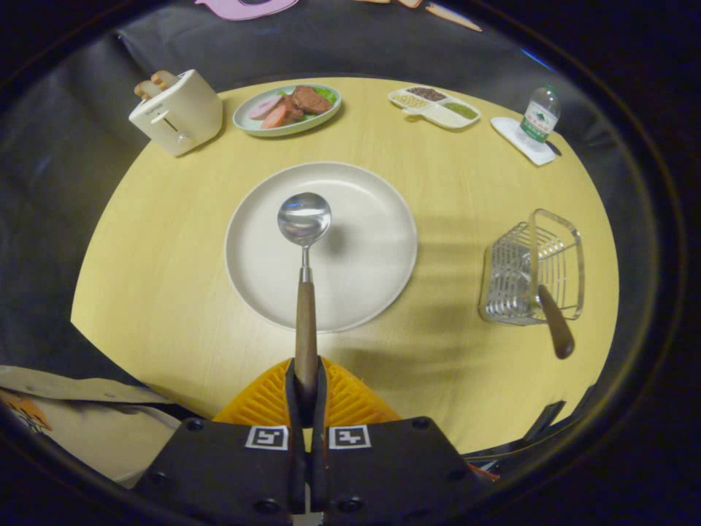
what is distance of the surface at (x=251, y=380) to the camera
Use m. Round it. Judging by eye, the surface at (x=251, y=380) is 0.22 meters from the camera.
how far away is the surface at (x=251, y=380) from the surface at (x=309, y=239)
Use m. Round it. From the surface at (x=309, y=239) to the surface at (x=251, y=380) it is 0.19 meters.
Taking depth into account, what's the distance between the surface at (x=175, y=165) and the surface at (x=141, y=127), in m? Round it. The segment joining the surface at (x=175, y=165) and the surface at (x=141, y=127) has a length of 0.13 meters.
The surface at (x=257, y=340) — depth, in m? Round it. The depth at the surface at (x=257, y=340) is 0.23 meters.
